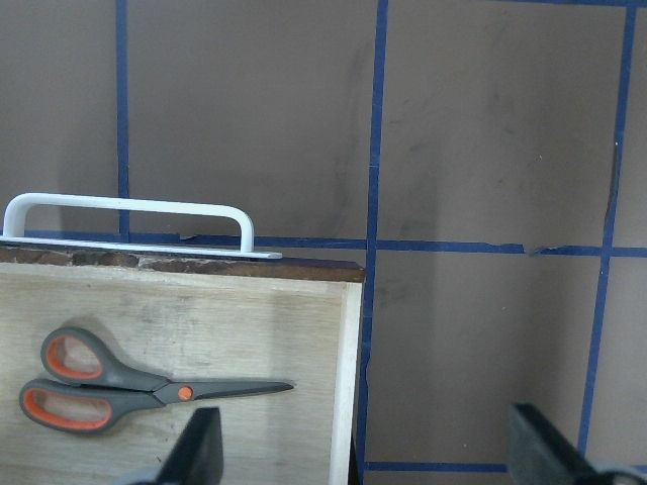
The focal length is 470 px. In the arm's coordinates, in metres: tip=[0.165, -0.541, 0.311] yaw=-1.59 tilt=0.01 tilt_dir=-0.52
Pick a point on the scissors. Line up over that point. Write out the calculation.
Scissors: pixel (108, 389)
Going straight down, the gripper lands at: (342, 307)
Offset right in the picture ≈ -0.176 m
Offset up in the picture ≈ -0.063 m
Picture right, in the arm's axes = (cos(yaw), sin(yaw)) = (cos(-1.59), sin(-1.59)) = (-0.019, -1.000)
Picture up, in the arm's axes = (-sin(yaw), cos(yaw)) = (1.000, -0.019)
Move = offset right × picture right + offset up × picture up = -0.176 × (-0.019, -1.000) + (-0.063) × (1.000, -0.019) = (-0.060, 0.177) m
Target = tip + move = (0.165, -0.541) + (-0.060, 0.177) = (0.105, -0.364) m
Distance to move = √((-0.060)² + 0.177²) = 0.187 m
Lined up before moving (within 0.02 m)? 0.187 ≥ 0.02, so no
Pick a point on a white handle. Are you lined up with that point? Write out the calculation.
White handle: pixel (16, 211)
Going straight down, the gripper lands at: (342, 307)
Offset right in the picture ≈ -0.218 m
Offset up in the picture ≈ 0.072 m
Picture right, in the arm's axes = (cos(yaw), sin(yaw)) = (cos(-1.59), sin(-1.59)) = (-0.019, -1.000)
Picture up, in the arm's axes = (-sin(yaw), cos(yaw)) = (1.000, -0.019)
Move = offset right × picture right + offset up × picture up = -0.218 × (-0.019, -1.000) + 0.072 × (1.000, -0.019) = (0.076, 0.217) m
Target = tip + move = (0.165, -0.541) + (0.076, 0.217) = (0.241, -0.324) m
Distance to move = √(0.076² + 0.217²) = 0.230 m
Lined up (within 0.02 m)? 0.230 ≥ 0.02, so no
